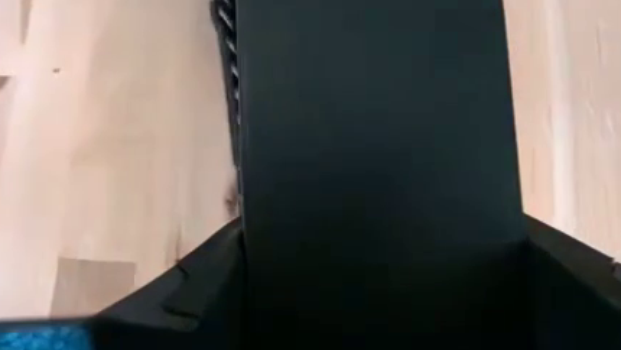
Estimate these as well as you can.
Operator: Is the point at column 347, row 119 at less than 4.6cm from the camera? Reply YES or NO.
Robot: NO
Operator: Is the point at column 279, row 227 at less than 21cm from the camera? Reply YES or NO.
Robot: YES
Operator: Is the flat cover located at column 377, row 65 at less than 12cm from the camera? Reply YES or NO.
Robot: YES
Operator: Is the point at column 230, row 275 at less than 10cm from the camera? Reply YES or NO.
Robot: YES
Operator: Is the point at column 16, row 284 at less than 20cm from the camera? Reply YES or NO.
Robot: NO
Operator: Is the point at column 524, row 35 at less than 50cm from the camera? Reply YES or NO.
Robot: YES
